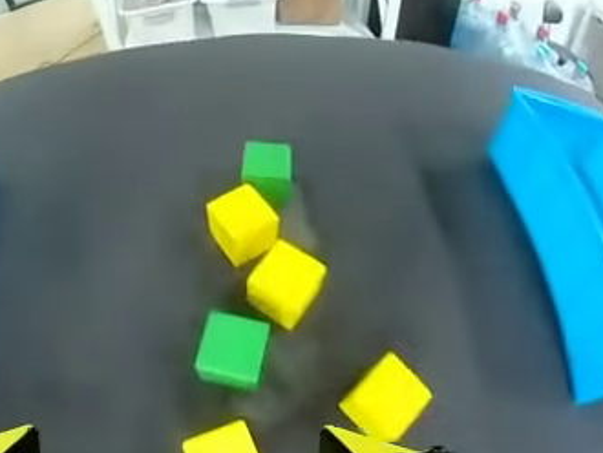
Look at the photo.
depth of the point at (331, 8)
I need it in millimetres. 1453
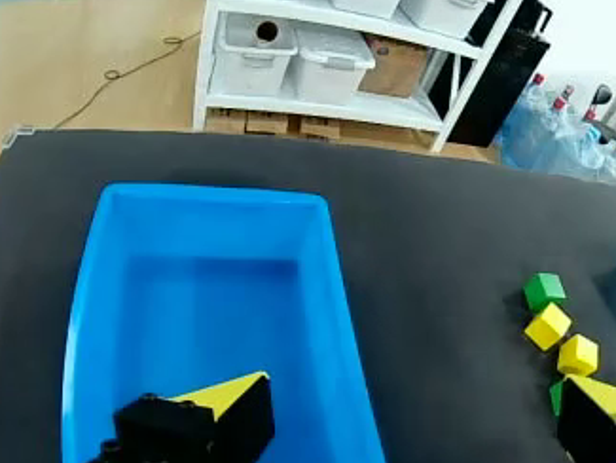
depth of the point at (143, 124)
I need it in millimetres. 1485
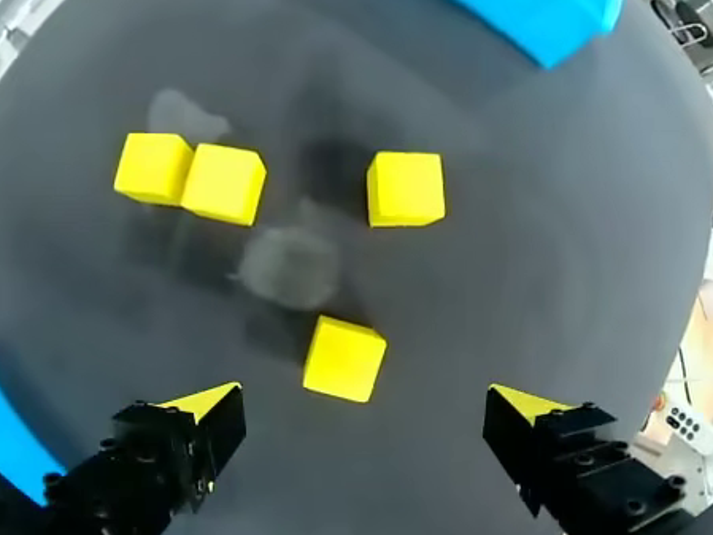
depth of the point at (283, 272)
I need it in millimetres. 167
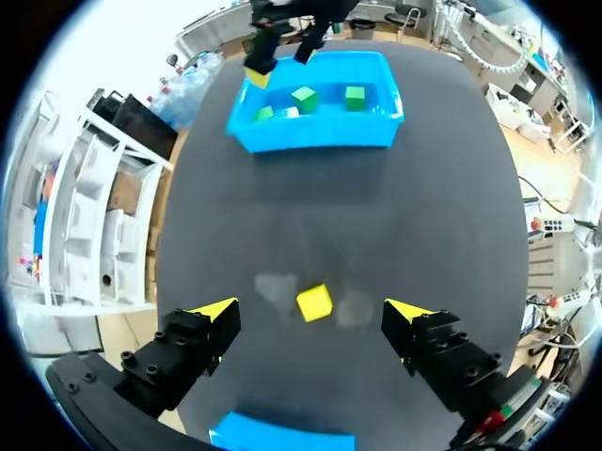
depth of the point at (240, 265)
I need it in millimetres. 265
